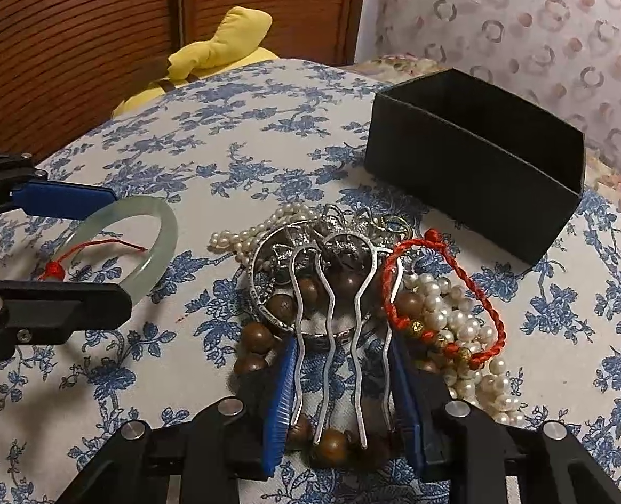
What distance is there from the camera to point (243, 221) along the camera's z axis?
7.05 inches

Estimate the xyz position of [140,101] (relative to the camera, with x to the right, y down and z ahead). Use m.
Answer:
(-0.305, -0.264, 0.479)

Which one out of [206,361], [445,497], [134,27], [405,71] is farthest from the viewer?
[405,71]

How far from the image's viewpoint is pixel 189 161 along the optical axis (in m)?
0.220

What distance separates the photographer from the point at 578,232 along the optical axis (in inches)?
7.32

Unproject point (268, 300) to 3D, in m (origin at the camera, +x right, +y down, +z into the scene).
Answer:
(-0.017, 0.020, 0.134)

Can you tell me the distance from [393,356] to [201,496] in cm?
7.2

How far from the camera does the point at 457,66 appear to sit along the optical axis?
65.86 inches

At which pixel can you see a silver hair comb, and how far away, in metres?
(334, 302), 0.130 metres

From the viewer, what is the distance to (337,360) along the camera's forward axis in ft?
0.419

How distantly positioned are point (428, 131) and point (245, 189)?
0.112 metres

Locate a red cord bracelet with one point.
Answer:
(444, 300)

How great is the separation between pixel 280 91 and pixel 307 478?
323mm

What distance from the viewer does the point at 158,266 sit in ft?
0.378

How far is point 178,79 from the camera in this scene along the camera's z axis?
52.2 centimetres

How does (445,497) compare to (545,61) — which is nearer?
(445,497)

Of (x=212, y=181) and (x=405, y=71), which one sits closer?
(x=212, y=181)

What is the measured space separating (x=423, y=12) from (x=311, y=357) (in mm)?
2236

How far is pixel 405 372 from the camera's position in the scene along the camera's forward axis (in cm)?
9.0
